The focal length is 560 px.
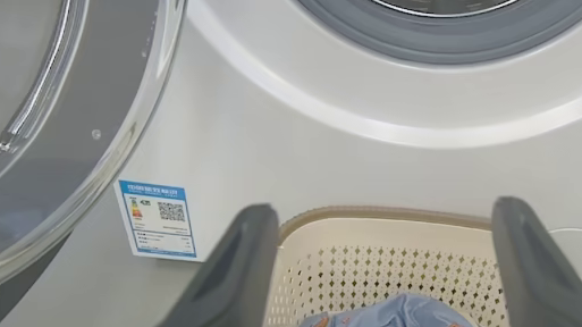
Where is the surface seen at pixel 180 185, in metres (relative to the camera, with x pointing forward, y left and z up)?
(0.568, 0.101, -0.021)

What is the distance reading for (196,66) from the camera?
1.560 feet

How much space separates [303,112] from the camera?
0.489 m

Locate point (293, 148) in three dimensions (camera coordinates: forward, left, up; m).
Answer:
(0.515, -0.003, 0.013)

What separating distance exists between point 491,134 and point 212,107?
24.5 cm

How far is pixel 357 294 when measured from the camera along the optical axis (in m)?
0.592

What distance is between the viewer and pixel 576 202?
50.7 centimetres

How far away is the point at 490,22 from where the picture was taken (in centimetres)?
43.2

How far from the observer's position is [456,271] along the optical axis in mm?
563

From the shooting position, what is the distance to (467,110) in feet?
1.571

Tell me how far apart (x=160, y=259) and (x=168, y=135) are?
19.6cm

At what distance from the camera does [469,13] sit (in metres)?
0.446

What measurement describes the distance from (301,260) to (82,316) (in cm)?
23.2

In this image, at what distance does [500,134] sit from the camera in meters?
0.476

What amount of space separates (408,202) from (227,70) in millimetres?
212

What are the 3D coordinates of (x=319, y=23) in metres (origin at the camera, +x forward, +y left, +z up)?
(0.451, -0.023, 0.112)
